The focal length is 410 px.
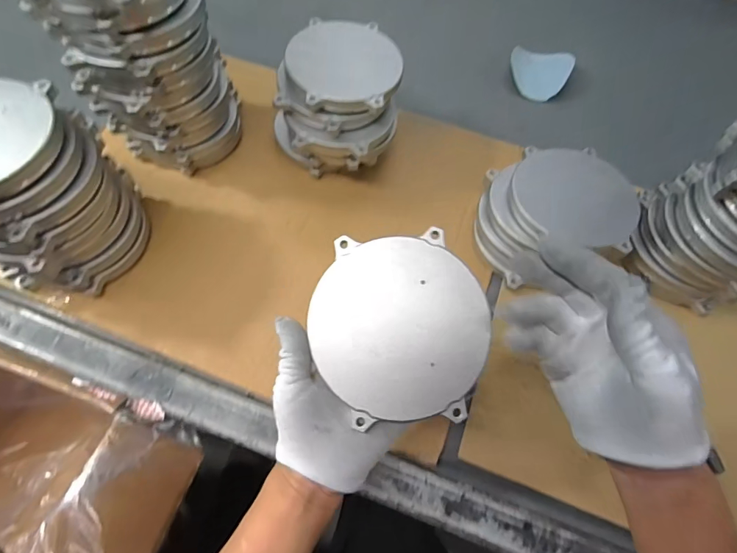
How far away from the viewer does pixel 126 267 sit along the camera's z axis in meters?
0.452

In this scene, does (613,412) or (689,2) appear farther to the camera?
(689,2)

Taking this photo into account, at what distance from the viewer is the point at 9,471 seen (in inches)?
24.30

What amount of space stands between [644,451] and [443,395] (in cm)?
11.9

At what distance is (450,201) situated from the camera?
53.1 centimetres

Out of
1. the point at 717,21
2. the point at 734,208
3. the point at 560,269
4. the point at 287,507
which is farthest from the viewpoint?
the point at 717,21

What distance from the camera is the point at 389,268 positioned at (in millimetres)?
304

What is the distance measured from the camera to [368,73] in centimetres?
45.9

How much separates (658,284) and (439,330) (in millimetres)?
321

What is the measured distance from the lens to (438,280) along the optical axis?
0.304 m

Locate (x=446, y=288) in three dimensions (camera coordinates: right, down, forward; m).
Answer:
(0.057, 0.009, 0.303)

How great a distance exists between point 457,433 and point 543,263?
220mm

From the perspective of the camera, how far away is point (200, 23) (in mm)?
416

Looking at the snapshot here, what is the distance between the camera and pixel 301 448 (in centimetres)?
28.8

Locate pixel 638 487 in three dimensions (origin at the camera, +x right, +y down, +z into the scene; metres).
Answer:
(0.162, 0.126, 0.247)

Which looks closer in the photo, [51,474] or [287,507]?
[287,507]

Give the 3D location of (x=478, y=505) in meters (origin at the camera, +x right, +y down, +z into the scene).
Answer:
(0.097, 0.203, 0.366)

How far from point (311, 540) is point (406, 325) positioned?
168 millimetres

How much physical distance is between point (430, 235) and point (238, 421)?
24.9 cm

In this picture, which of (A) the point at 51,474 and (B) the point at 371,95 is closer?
(B) the point at 371,95

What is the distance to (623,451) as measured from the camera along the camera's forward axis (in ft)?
0.769

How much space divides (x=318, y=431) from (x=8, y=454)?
627 mm

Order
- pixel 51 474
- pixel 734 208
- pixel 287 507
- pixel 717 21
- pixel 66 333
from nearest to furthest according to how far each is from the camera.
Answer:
pixel 287 507 < pixel 734 208 < pixel 66 333 < pixel 51 474 < pixel 717 21
